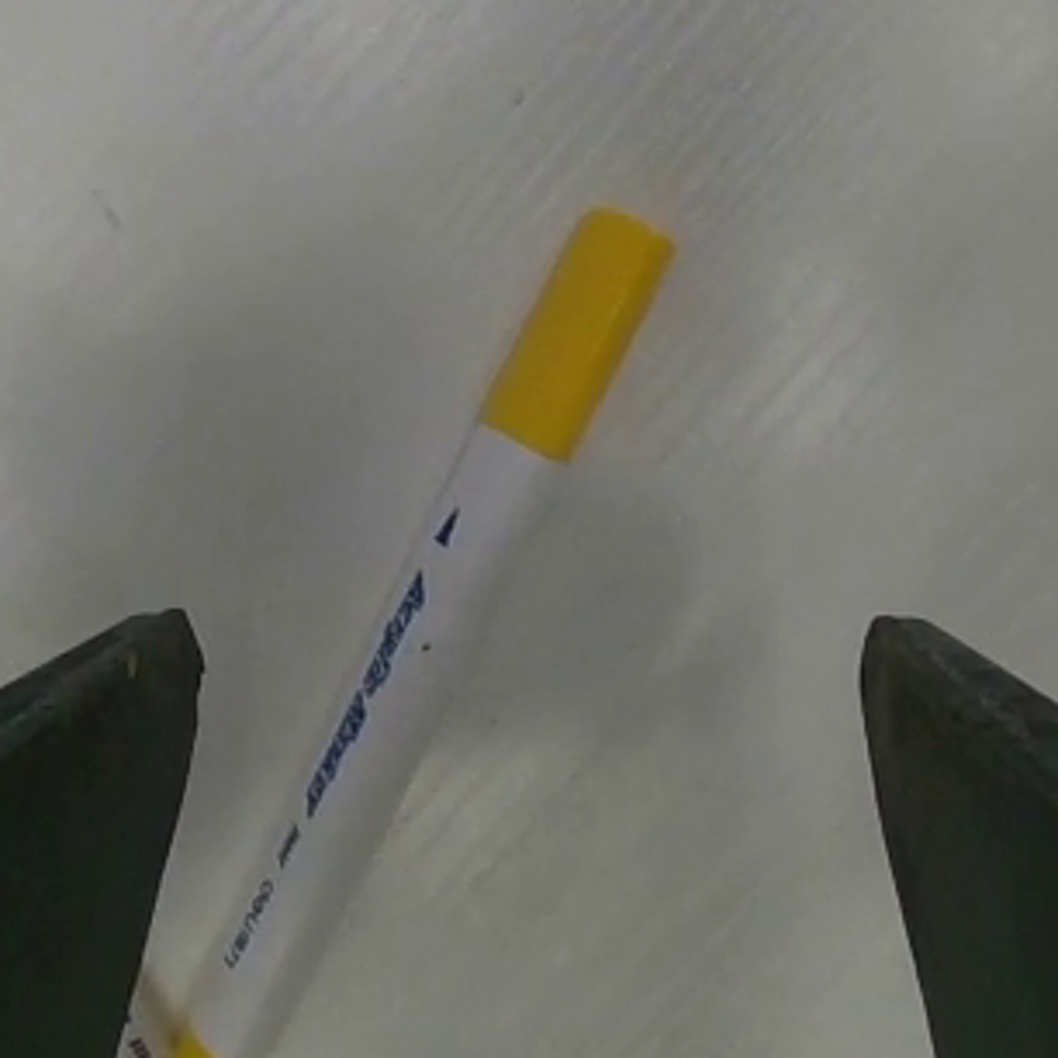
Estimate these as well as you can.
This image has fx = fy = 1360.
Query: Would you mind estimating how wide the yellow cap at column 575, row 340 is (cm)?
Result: 1.2 cm
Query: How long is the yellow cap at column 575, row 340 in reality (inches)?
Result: 1.2 in
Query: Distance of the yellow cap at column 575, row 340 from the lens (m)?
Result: 0.164 m
